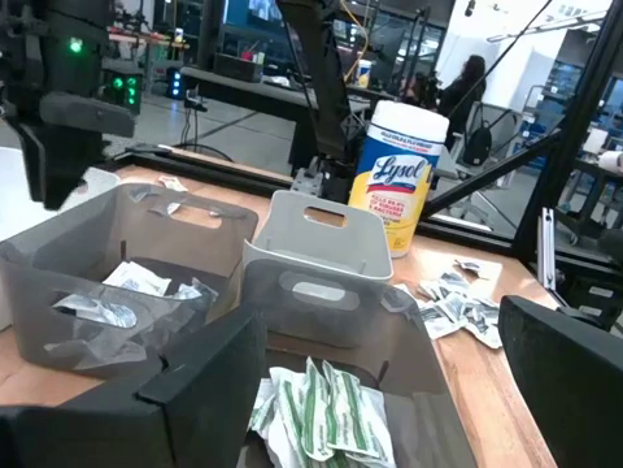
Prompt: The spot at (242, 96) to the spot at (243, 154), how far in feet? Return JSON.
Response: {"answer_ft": 6.9}

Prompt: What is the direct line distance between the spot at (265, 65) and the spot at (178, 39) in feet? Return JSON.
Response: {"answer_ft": 12.5}

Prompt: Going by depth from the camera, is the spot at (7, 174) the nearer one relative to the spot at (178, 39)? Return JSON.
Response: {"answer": true}

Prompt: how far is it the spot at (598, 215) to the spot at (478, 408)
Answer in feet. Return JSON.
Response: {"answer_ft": 12.6}

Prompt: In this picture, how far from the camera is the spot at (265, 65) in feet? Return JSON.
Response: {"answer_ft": 4.2}

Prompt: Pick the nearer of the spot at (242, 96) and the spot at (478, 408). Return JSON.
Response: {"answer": "spot at (478, 408)"}

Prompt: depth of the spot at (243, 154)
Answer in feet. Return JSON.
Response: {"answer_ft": 10.7}

